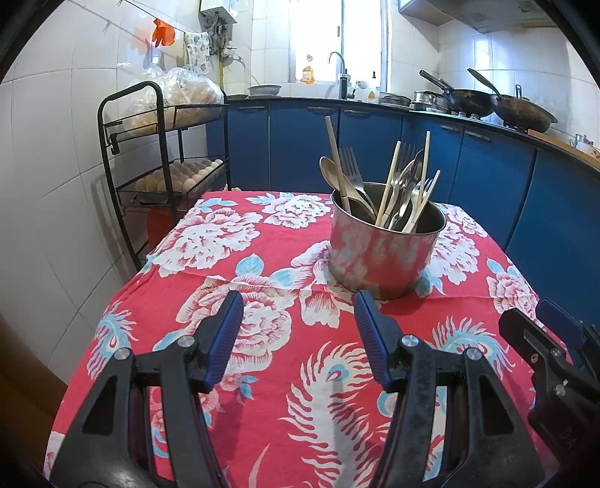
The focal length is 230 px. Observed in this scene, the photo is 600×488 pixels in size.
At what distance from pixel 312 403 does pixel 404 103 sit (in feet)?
5.673

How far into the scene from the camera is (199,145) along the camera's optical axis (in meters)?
1.113

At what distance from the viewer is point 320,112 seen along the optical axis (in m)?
1.108

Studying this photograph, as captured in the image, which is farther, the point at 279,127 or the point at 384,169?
the point at 384,169

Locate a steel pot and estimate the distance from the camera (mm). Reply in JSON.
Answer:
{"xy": [383, 252], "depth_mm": 186}

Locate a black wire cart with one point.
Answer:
(158,169)

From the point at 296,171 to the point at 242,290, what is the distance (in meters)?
1.153

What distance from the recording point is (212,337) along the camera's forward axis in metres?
0.079

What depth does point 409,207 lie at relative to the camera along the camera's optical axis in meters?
0.241

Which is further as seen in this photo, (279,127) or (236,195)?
(279,127)

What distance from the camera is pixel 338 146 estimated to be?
3.963 feet

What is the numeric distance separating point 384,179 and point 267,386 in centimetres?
136.1

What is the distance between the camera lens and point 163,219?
0.605m

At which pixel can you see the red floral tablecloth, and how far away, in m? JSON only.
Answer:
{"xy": [263, 375], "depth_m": 0.149}

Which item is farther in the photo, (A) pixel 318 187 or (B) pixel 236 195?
(A) pixel 318 187

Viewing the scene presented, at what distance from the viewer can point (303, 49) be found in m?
1.339

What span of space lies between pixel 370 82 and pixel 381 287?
1836mm

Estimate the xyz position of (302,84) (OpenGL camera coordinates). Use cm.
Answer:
(4.7, 117.7, -146.6)

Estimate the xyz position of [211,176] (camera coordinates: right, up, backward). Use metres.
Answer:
(-0.253, 0.187, -0.638)

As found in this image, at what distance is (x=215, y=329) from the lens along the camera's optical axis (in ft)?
0.275
